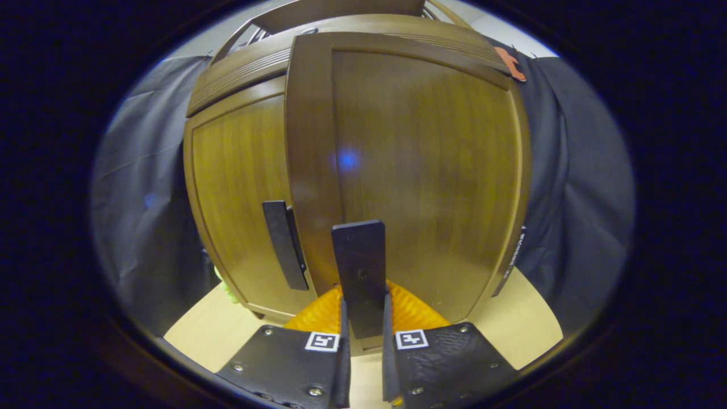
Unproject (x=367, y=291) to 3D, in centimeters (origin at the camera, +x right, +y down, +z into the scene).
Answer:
(0.2, 5.8, 10.3)

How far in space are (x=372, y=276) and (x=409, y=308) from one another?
0.03 m

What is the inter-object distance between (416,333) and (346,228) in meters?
0.07

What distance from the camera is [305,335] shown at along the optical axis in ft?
0.21

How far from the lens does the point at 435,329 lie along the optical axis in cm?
6.3

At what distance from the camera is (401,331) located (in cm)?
6.7

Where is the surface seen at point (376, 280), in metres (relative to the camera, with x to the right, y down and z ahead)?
(0.007, 0.049, 0.102)

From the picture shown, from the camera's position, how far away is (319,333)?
67 millimetres

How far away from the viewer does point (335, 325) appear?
0.08m

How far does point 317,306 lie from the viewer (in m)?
0.10

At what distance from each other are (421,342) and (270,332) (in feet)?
0.23

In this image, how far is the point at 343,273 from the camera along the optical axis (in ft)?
0.33

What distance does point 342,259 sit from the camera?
97 millimetres

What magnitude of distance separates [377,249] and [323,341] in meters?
0.06

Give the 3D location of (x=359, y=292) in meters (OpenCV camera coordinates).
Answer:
(-0.003, 0.059, 0.102)

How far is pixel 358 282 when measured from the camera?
0.10m
